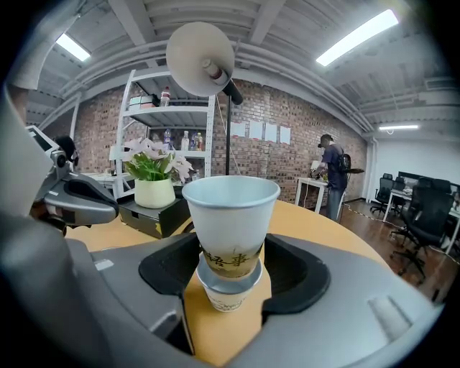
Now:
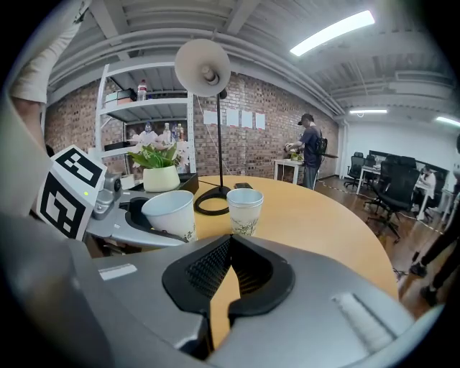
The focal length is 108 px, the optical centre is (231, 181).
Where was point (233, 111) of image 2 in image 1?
[257, 124]
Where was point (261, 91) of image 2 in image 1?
[287, 104]
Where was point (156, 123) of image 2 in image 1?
[179, 130]
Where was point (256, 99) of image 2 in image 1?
[281, 112]
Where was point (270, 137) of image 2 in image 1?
[295, 153]
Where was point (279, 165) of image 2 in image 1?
[302, 184]
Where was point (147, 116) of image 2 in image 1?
[170, 123]
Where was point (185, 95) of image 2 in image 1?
[206, 104]
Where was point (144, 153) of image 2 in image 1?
[134, 162]
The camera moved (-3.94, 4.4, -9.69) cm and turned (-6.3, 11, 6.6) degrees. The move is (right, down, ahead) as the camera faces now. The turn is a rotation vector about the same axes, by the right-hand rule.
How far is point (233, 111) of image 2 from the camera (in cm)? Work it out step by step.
In image 1: (257, 124)
Lens distortion: too large to triangulate
Depth: about 159.1 cm
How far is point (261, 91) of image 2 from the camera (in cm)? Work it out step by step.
In image 1: (287, 104)
Lens distortion: too large to triangulate
Depth: about 165.7 cm
